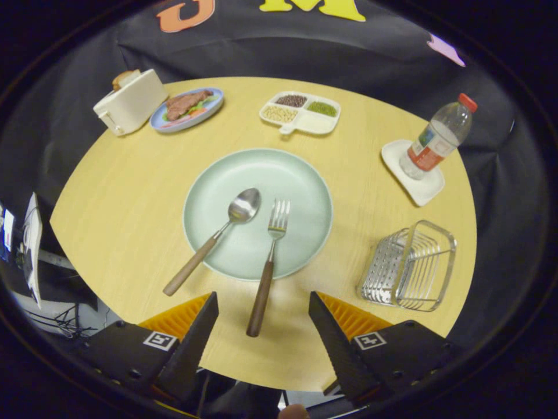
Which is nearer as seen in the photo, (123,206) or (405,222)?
(405,222)

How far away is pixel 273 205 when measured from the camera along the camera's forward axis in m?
0.259

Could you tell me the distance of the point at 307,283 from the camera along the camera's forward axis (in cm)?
21.5

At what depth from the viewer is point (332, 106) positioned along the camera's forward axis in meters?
0.363

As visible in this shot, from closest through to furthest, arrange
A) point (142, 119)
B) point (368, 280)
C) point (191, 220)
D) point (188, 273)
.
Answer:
point (188, 273) → point (368, 280) → point (191, 220) → point (142, 119)

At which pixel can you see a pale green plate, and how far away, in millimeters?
[293,180], 272 millimeters

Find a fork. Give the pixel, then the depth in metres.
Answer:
(269, 265), 0.206 metres

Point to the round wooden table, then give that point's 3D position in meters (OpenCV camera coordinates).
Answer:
[136, 192], at (-0.275, -0.040, 0.285)

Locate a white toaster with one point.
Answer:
(129, 103)

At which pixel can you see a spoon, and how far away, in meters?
(218, 235), 0.215 meters

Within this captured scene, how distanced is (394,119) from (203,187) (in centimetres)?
49.7

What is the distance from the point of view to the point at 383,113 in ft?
1.242

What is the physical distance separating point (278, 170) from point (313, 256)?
15.4 centimetres

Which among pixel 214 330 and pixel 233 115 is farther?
pixel 233 115

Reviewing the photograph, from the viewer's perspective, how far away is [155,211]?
0.870ft

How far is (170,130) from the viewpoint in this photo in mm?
322

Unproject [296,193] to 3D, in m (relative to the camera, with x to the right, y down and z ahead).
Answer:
(0.025, -0.026, 0.264)

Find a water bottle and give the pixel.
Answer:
(437, 138)

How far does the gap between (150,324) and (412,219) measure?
348 mm

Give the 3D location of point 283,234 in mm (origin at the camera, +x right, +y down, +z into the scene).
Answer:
(6, 36, 233)

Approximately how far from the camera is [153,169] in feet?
1.007

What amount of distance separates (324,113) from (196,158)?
28.5cm

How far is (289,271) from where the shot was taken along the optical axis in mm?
200
